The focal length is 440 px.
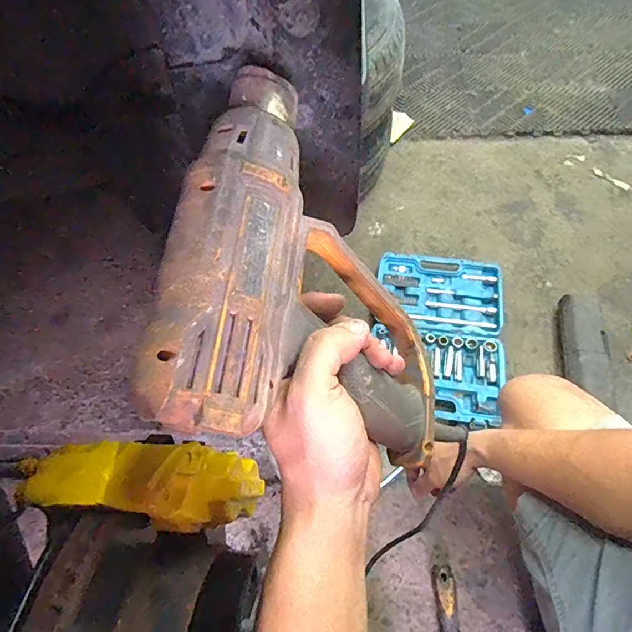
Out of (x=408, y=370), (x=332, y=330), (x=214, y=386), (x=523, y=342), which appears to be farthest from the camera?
(x=523, y=342)

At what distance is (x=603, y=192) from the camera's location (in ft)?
3.730

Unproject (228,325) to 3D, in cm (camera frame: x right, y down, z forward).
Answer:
(-4.1, 0.4, 20.8)

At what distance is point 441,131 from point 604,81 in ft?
1.789

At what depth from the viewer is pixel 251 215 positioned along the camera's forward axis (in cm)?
22.8

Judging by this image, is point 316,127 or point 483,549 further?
point 483,549

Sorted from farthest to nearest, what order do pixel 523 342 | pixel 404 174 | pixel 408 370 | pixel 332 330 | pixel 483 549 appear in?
1. pixel 404 174
2. pixel 523 342
3. pixel 483 549
4. pixel 408 370
5. pixel 332 330

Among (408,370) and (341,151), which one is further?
(341,151)

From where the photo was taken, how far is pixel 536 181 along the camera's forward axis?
3.831 feet

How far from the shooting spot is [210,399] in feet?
0.633

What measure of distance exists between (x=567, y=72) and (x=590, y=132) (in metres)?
0.289

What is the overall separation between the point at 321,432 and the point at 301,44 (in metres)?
0.287

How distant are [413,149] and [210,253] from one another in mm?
1175

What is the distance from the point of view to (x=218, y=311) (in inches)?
8.17

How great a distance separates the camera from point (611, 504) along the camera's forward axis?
0.435m

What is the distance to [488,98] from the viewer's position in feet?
4.385

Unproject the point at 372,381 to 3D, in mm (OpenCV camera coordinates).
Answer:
(35, 40, 269)

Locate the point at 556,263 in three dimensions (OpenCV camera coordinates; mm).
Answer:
(564, -123, 1030)

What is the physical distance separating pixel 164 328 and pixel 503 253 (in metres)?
1.010

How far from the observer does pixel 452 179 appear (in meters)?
1.198

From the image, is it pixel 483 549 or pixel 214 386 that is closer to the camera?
pixel 214 386

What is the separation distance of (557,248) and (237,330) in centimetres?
105.5

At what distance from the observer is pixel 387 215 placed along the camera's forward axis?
1.144 meters
